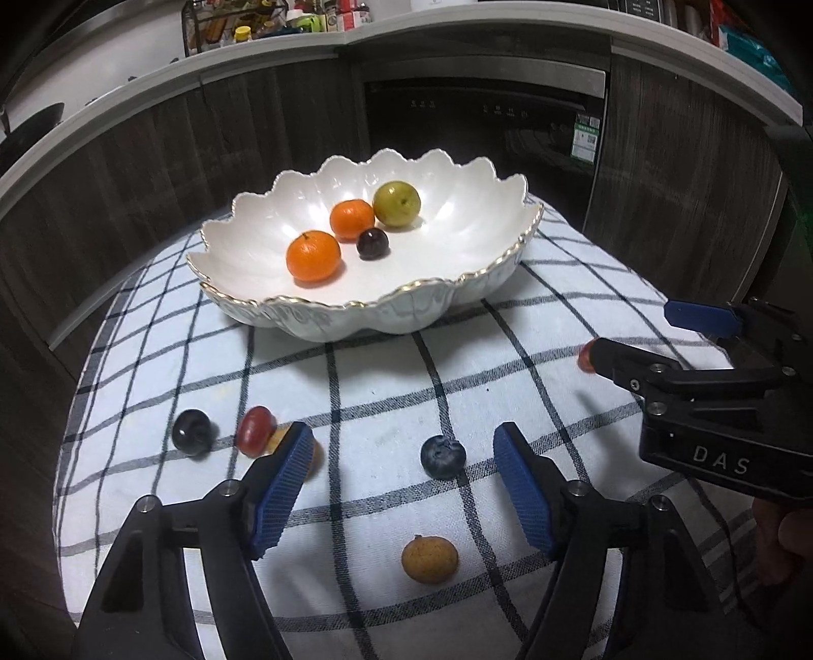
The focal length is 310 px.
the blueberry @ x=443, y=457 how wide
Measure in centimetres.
About 2.1 centimetres.

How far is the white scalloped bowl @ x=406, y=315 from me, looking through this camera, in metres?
About 0.154 metres from the camera.

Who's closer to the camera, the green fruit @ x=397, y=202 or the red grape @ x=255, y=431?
It's the red grape.

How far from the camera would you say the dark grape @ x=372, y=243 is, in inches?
I'd estimate 9.9 inches.

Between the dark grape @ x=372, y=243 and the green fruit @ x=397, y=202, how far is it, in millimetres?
~57 millimetres

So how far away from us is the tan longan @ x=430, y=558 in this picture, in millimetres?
Roughly 99 millimetres.

